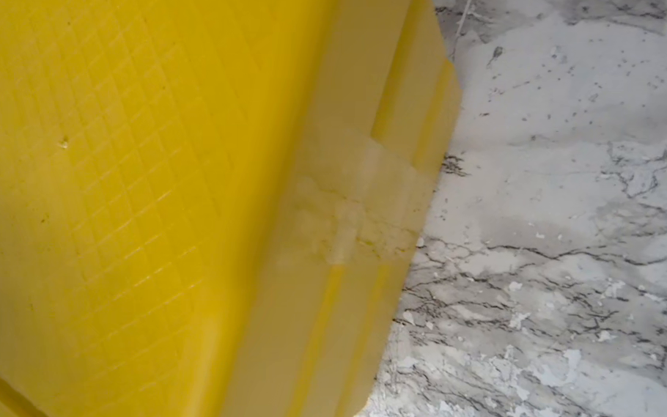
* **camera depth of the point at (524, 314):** 13in
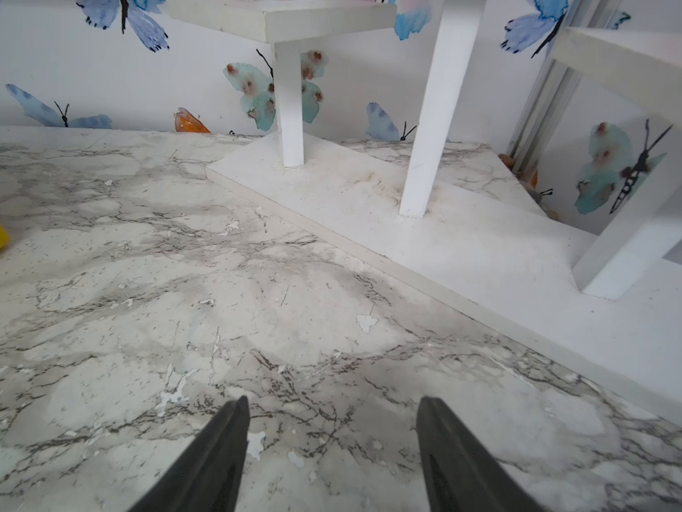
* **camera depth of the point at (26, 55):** 15in
